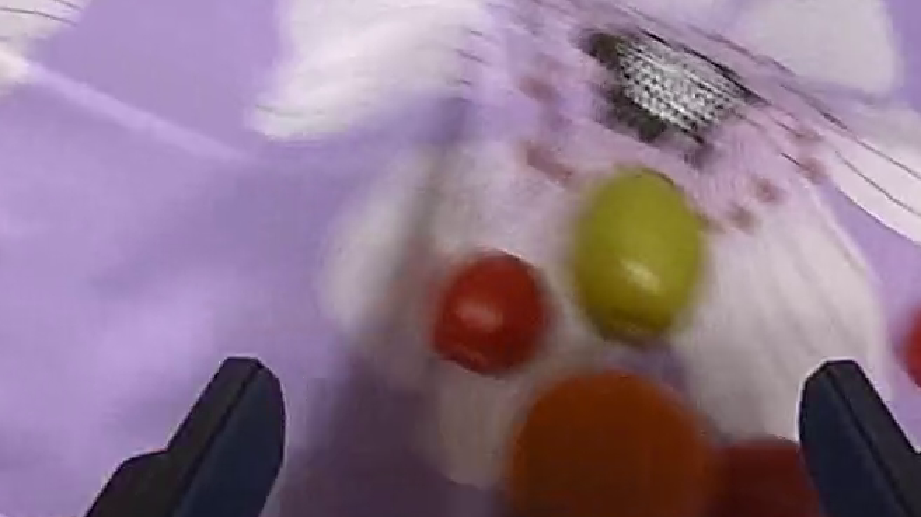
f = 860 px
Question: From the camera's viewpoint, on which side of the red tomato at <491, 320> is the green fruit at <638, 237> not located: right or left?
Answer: left

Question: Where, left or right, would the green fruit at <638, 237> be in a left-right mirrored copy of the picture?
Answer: left

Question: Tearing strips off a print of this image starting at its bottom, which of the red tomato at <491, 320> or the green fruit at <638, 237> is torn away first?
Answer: the red tomato

